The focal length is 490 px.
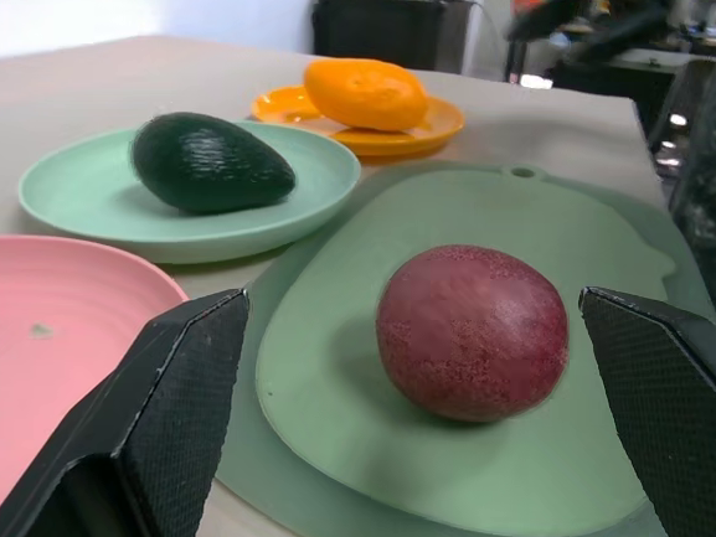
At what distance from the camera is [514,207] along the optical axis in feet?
1.041

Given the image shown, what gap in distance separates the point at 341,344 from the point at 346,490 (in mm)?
63

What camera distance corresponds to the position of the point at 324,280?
237 millimetres

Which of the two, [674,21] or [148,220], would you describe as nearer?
[148,220]

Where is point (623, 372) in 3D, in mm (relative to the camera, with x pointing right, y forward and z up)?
(47, 85, -19)

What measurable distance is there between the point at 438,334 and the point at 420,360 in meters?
0.010

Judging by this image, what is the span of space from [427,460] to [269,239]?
135mm

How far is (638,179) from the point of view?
38.1 cm

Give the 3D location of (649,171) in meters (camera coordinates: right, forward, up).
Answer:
(0.244, 0.400, 0.081)

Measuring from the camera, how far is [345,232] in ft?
0.918

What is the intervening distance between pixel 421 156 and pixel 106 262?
10.01 inches

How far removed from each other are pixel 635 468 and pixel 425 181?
284 millimetres

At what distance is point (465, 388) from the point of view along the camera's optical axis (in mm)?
149

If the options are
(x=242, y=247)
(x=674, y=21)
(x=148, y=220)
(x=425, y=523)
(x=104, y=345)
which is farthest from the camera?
(x=674, y=21)

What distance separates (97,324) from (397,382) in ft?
0.404

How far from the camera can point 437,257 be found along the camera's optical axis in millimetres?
163

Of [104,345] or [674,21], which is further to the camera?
[674,21]

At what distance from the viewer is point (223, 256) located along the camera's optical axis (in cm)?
24.0

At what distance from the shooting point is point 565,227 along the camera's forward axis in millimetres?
296

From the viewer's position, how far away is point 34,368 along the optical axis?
18.2 centimetres

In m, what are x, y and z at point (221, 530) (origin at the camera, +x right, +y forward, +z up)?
(-0.039, 0.139, -0.074)

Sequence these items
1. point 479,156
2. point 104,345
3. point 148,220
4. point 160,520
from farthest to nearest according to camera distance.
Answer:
point 479,156
point 148,220
point 104,345
point 160,520
